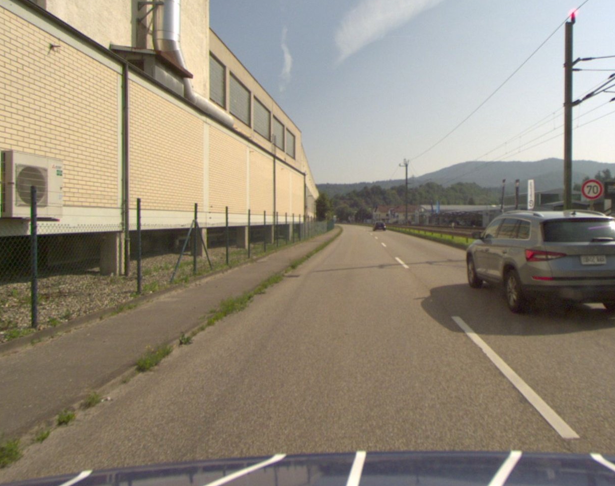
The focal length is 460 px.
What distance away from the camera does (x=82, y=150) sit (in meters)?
9.47

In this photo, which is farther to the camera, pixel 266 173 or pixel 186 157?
pixel 266 173

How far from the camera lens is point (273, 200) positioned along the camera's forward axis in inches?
992

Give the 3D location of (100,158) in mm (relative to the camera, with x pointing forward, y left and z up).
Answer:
(10016, 4193, 1778)

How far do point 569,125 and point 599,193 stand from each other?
6.92 m

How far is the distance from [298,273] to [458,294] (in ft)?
19.3

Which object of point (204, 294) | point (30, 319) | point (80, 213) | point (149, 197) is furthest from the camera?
point (149, 197)

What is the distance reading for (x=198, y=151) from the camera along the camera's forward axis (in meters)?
15.1

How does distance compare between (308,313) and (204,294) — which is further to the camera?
(204,294)

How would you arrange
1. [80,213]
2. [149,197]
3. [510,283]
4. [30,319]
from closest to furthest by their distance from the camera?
[510,283] → [30,319] → [80,213] → [149,197]

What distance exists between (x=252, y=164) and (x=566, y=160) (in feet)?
44.9

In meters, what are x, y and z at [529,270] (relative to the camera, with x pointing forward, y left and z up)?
(6.07, -3.12, -0.39)

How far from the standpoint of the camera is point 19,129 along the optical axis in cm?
792

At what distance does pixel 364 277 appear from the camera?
1297cm

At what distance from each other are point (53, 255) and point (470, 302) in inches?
375

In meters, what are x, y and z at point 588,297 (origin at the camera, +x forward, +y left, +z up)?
(4.71, -3.10, -0.60)

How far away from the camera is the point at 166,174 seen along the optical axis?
42.4ft

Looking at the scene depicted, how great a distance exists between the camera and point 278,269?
51.0 ft

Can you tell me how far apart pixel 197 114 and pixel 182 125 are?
1.39 m

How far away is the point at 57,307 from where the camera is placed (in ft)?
27.6

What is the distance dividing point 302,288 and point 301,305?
228cm

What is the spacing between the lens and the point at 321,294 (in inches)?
421

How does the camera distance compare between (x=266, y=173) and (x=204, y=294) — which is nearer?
(x=204, y=294)
